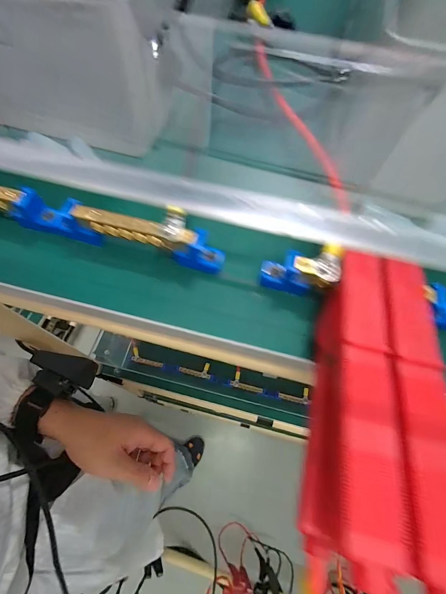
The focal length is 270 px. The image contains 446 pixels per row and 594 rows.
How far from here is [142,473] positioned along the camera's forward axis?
0.295 metres

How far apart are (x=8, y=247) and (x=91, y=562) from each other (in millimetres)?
420

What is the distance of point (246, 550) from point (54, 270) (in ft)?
3.780

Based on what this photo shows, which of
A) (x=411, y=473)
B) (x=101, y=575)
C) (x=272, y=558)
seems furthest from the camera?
(x=272, y=558)

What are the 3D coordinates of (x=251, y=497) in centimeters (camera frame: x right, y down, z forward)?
(11.2, 80.1, 108.8)

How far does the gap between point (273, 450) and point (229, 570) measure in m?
0.443

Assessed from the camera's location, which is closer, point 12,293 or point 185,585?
point 12,293

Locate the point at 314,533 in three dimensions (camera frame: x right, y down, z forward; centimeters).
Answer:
(3.2, 8.3, 9.5)

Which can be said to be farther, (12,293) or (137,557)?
(137,557)

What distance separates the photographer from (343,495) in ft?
0.260

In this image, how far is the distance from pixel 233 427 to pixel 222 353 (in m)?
1.230

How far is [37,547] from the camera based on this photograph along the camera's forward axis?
292mm

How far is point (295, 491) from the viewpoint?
3.490 feet

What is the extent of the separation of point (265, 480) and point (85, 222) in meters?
1.277

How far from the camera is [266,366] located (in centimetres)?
16.4

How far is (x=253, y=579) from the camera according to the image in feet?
2.635

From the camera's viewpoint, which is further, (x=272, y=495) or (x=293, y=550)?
(x=272, y=495)

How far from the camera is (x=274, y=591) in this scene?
29.82 inches

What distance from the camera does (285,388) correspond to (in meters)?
0.551

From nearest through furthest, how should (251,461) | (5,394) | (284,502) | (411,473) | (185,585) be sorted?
(411,473) → (5,394) → (185,585) → (284,502) → (251,461)

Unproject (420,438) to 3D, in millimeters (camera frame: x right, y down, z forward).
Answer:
(64, 46, 90)

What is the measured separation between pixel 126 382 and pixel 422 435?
1.911 feet

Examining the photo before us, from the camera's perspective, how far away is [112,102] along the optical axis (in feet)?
0.829
